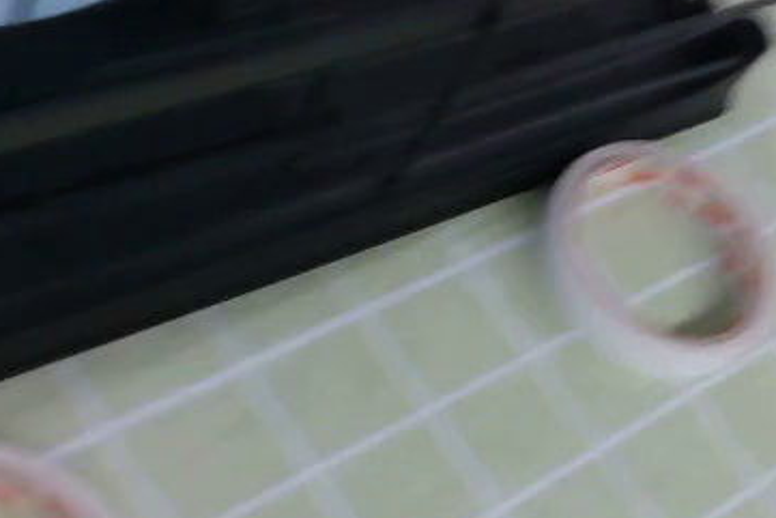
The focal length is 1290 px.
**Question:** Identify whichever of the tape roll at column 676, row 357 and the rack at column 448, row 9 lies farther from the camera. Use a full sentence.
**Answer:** Of the two, the tape roll at column 676, row 357 and the rack at column 448, row 9, the farther is the tape roll.

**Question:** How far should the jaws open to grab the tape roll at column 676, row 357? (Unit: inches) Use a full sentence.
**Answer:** For the tape roll at column 676, row 357, the width is 4 inches.

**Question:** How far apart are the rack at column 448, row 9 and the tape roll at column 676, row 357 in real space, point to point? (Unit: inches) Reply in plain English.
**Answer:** Straight-line distance, the rack at column 448, row 9 to the tape roll at column 676, row 357: 7 inches.

